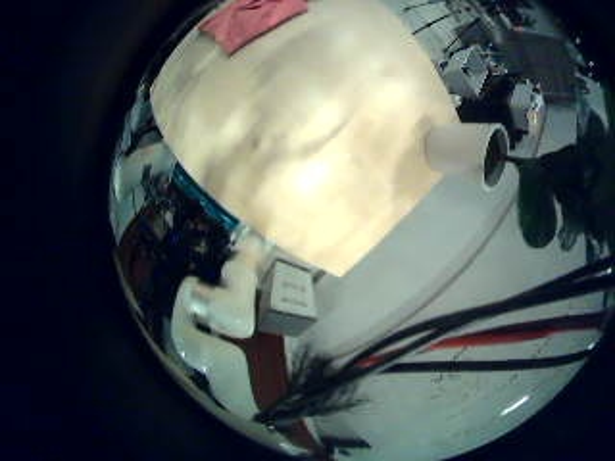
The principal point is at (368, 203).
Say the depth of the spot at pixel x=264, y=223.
Around 13.9 inches.
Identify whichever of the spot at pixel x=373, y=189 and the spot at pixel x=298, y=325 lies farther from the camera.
The spot at pixel x=298, y=325.
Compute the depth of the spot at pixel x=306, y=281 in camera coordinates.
Around 47.0 inches.
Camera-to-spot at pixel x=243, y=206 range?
Around 12.3 inches.
